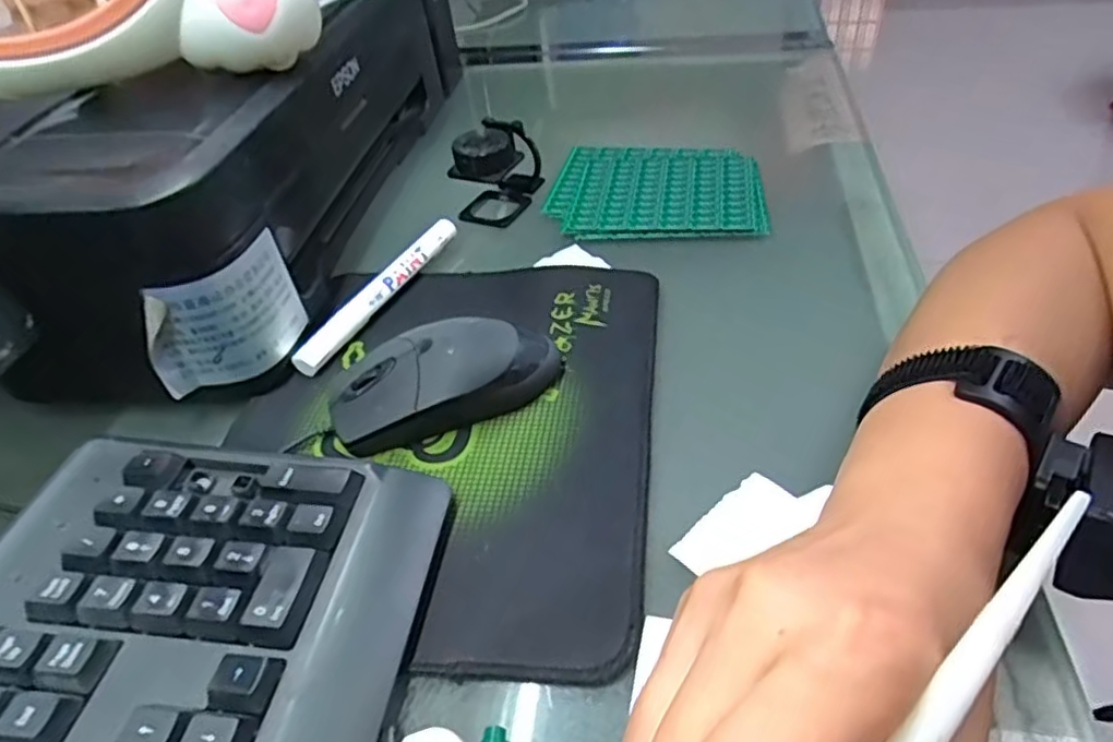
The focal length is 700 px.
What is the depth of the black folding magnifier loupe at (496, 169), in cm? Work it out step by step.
Edge pixels: (491, 117), (491, 227)
Actual size ~ 7.7 cm
Size in pixels = 227 - 117 = 110 px
Distance from the camera = focal length * actual size / size in pixels = 700 * 7.7 / 110 = 49.0 cm
